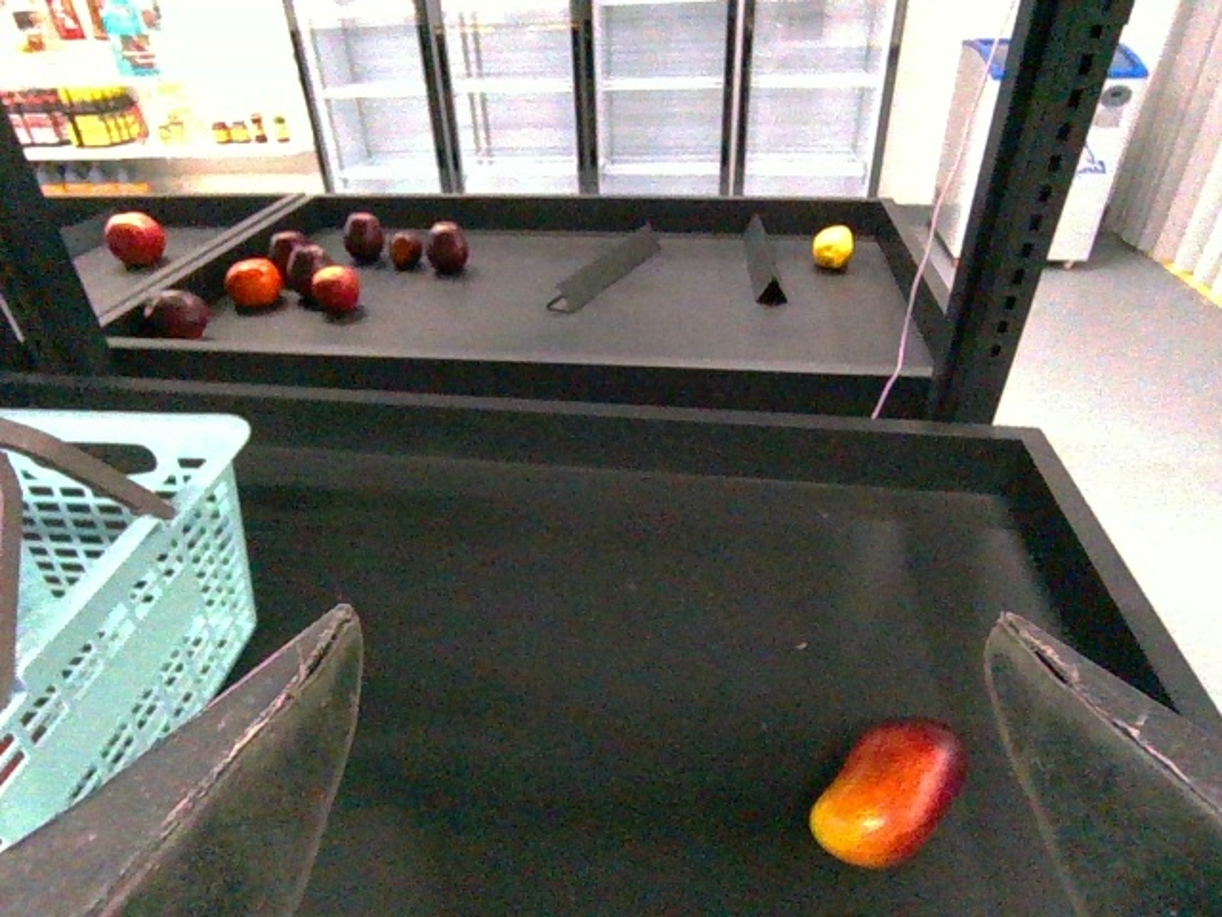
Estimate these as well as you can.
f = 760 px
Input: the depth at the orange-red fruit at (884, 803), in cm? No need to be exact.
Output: That's 44 cm.
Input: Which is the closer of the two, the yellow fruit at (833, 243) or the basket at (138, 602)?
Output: The closer one is the basket.
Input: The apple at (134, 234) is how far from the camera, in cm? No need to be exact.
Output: 142 cm.
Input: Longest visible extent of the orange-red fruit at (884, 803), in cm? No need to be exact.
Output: 11 cm or so.
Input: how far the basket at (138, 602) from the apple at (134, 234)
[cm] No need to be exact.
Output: About 125 cm.
